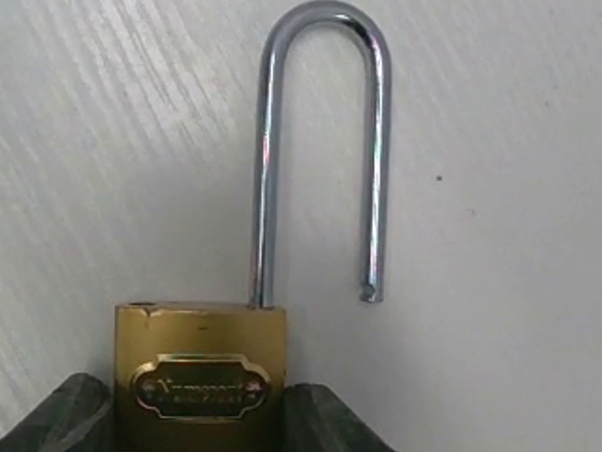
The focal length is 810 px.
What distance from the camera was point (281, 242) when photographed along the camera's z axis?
0.146 meters

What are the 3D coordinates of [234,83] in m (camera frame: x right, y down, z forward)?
(-0.012, -0.025, 0.144)

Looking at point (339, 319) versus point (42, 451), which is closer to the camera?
point (42, 451)

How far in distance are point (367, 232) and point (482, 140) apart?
2.6 cm

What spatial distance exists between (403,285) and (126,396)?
0.053 m

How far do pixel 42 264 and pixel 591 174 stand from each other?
100 mm

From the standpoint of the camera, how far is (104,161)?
14.1cm

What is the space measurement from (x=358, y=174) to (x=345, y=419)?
4.7cm

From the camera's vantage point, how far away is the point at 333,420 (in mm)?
116

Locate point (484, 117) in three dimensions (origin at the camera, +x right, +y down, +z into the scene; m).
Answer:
(0.032, -0.019, 0.150)

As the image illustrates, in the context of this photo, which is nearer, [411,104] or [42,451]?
[42,451]

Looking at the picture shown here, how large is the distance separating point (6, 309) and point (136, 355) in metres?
0.027

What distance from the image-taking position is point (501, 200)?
15.1cm

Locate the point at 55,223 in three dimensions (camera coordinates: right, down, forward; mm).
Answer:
(-43, -1, 140)

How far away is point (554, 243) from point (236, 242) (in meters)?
0.058

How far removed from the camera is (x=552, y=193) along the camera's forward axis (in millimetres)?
153

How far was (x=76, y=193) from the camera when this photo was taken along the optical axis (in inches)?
5.53

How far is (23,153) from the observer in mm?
139

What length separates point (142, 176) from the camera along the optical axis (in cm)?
14.2

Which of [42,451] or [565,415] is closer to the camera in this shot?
[42,451]

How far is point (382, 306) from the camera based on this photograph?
149 mm
